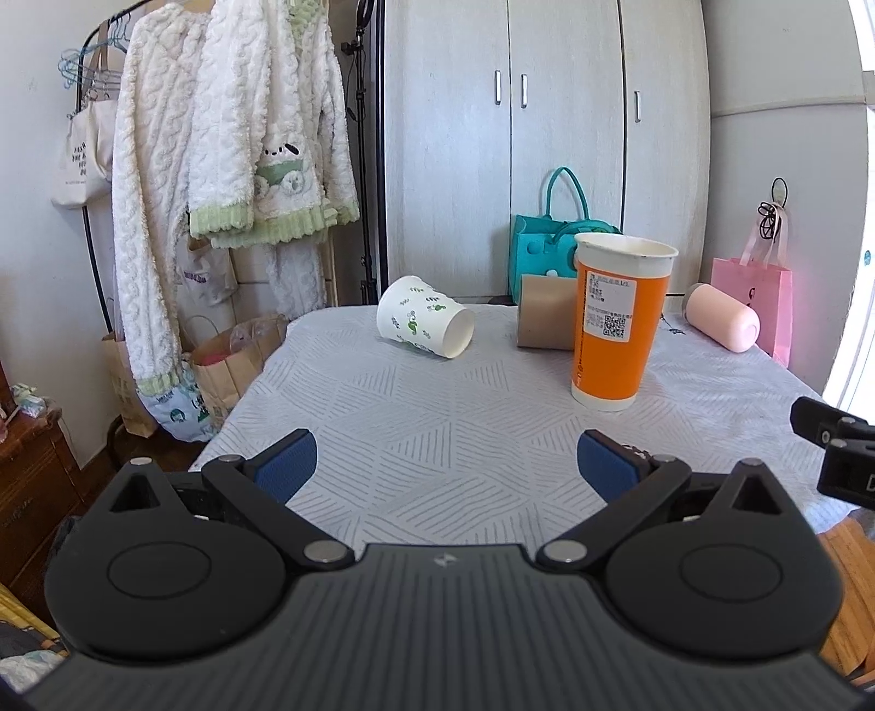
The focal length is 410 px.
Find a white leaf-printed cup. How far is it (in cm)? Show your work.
Location: (424, 317)
Edge pixels: (379, 300), (473, 331)
Apparent size = sqrt((473 - 379)^2 + (331 - 300)^2) = 99 px
Real size: about 10.1 cm
Distance = focal length * real size / apparent size = 410 * 10.1 / 99 = 41.8 cm
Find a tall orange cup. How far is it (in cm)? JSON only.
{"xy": [620, 323], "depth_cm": 28.3}
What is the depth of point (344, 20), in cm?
102.5
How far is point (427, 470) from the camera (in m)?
0.260
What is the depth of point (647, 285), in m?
0.265
